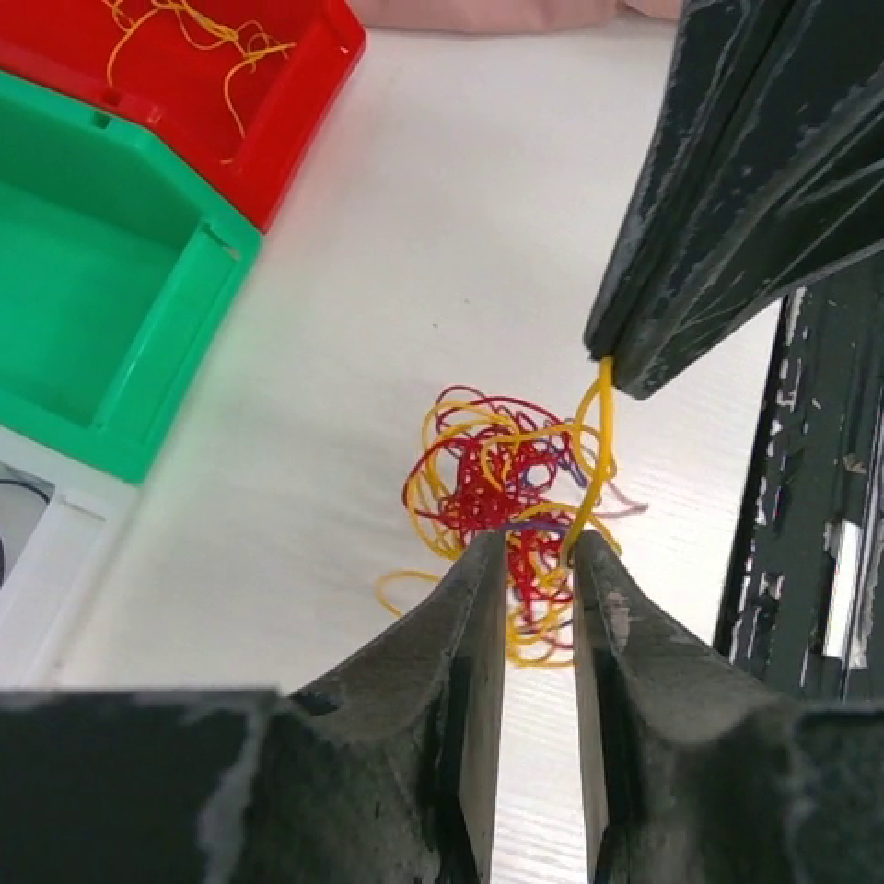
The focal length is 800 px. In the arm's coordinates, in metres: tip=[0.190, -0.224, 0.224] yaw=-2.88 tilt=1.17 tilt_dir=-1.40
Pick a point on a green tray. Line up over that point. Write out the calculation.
Green tray: pixel (0, 256)
Where the gripper would land: (449, 617)
Offset right in the picture ≈ -0.201 m
Offset up in the picture ≈ 0.154 m
Picture right, in the arm's axes = (cos(yaw), sin(yaw)) = (cos(-2.88), sin(-2.88)) = (-0.966, -0.259)
Picture up, in the arm's axes = (-sin(yaw), cos(yaw)) = (0.259, -0.966)
Move = offset right × picture right + offset up × picture up = -0.201 × (-0.966, -0.259) + 0.154 × (0.259, -0.966) = (0.234, -0.097) m
Goal = tip + move = (0.190, -0.224) + (0.234, -0.097) = (0.424, -0.321) m
Distance to move = √(0.234² + (-0.097)²) = 0.253 m
Already lined up (within 0.02 m)? 0.253 ≥ 0.02, so no
